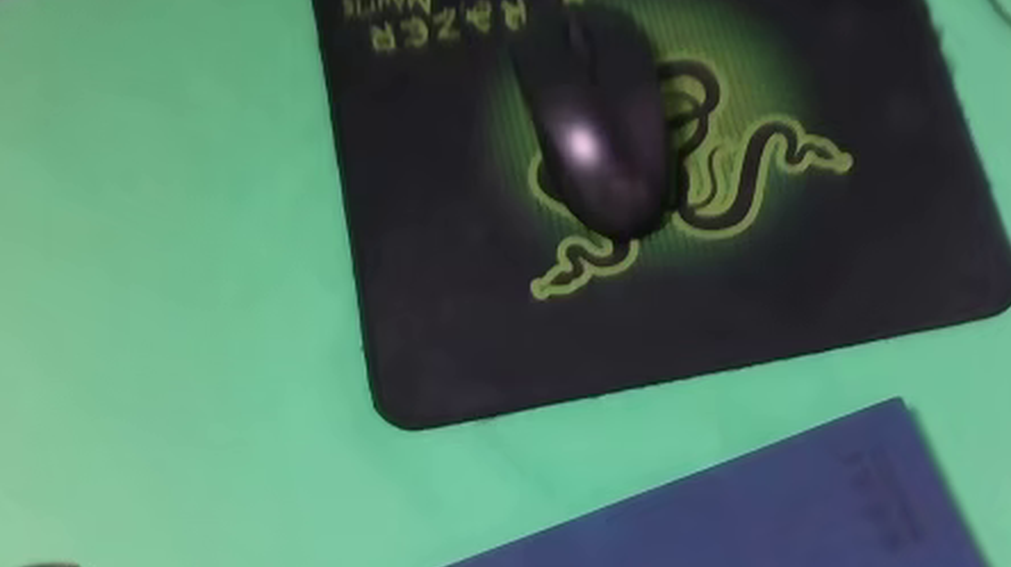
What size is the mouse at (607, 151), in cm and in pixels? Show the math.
Physical span ~ 10.9 cm
Opposite edges: (571, 7), (629, 239)
Apparent span = sqrt((629 - 571)**2 + (239 - 7)**2) = 239 px
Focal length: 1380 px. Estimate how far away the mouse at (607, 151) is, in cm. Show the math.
Distance = focal length * physical span / apparent span = 1380 * 10.9 / 239 = 62.9 cm
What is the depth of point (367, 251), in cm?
58.7
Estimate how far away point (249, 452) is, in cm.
55.3
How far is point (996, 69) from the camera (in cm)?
62.9
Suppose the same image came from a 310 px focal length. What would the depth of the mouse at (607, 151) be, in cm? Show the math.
Distance = focal length * physical span / apparent span = 310 * 10.9 / 239 = 14.1 cm
